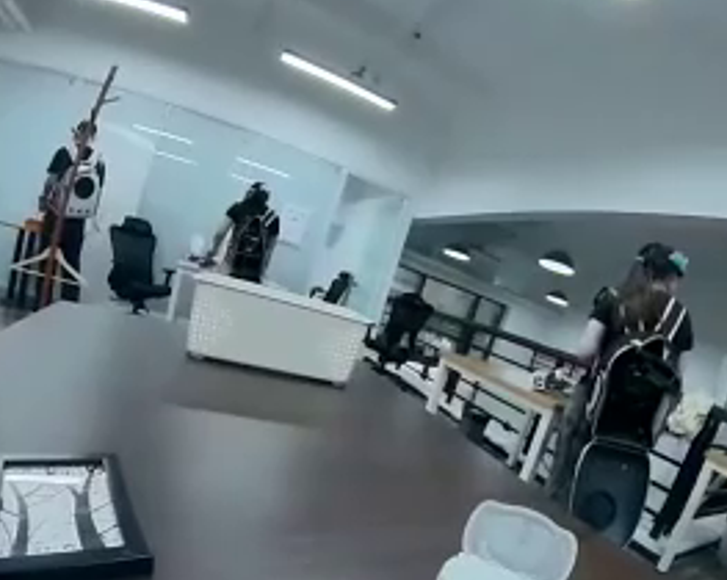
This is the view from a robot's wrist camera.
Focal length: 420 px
1. Guess how far the spot at pixel (620,531) is from the lens. I need it in metres.
1.15
2. Depth reading at the spot at pixel (377,51)? I need it in metres.
4.85
3. Pick the farther one: the spot at pixel (653,114) or the spot at pixel (534,189).
spot at pixel (534,189)
4. Estimate the camera's range to the spot at pixel (620,56). I need it in metres.
3.07
5. Distance of the spot at pixel (269,64) from the lens? I need it in metres.
5.00
6. how far away is the spot at pixel (620,56) from the spot at pixel (429,92)
I need it in metres.
2.56
7. What's the camera depth reading for the spot at pixel (429,92)? I need it in metres.
5.28
